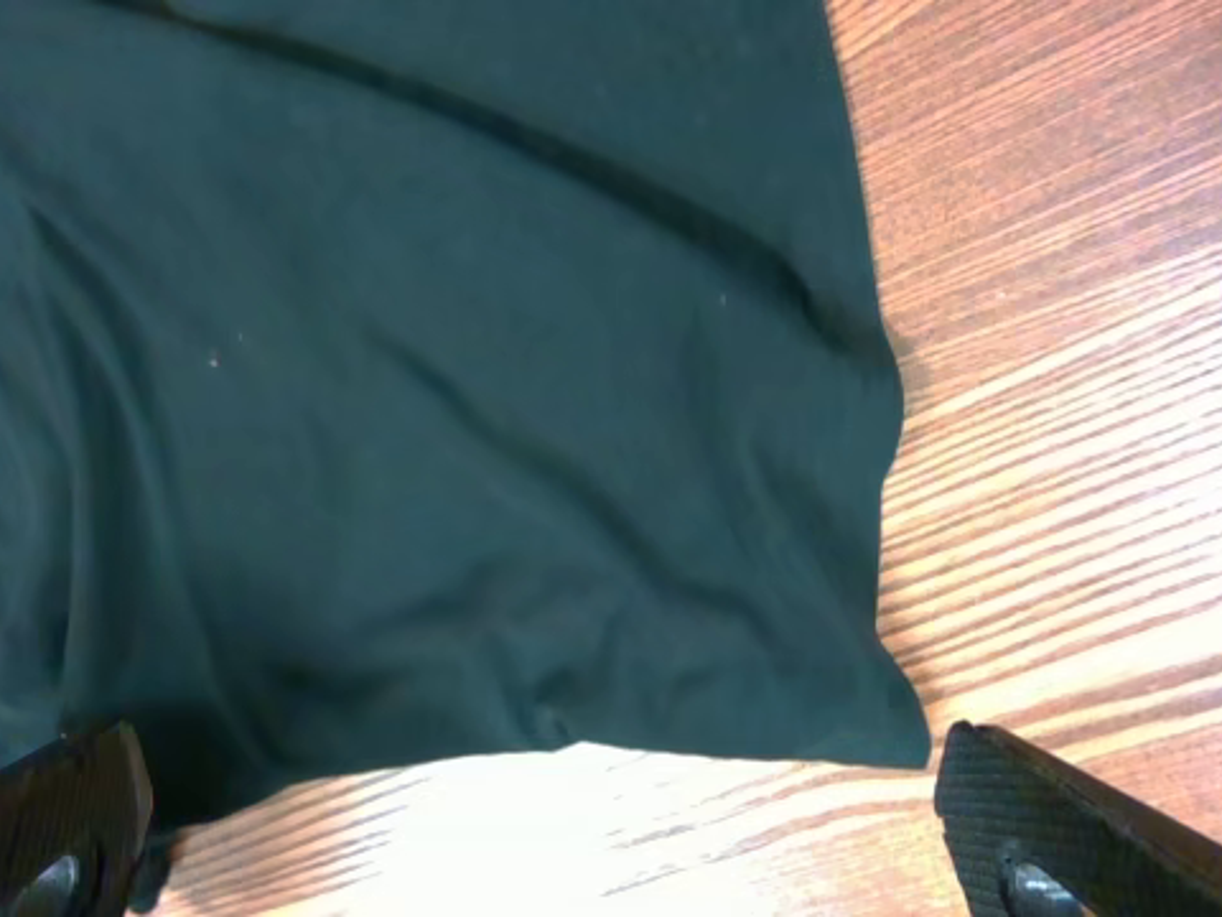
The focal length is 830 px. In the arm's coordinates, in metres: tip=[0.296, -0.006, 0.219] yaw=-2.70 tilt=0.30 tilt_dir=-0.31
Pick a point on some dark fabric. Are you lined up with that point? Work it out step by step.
Dark fabric: at (327, 390)
Going straight down, the gripper lands at: (697, 417)
Gap right in the picture ≈ -0.155 m
Gap up in the picture ≈ 0.004 m
Picture right, in the arm's axes = (cos(yaw), sin(yaw)) = (cos(-2.70), sin(-2.70)) = (-0.904, -0.427)
Picture up, in the arm's axes = (-sin(yaw), cos(yaw)) = (0.427, -0.904)
Move = gap right × picture right + gap up × picture up = -0.155 × (-0.904, -0.427) + 0.004 × (0.427, -0.904) = (0.142, 0.063) m
Target = tip + move = (0.296, -0.006) + (0.142, 0.063) = (0.438, 0.057) m
Distance to move = √(0.142² + 0.063²) = 0.155 m
Lined up (within 0.02 m)? 0.155 ≥ 0.02, so no
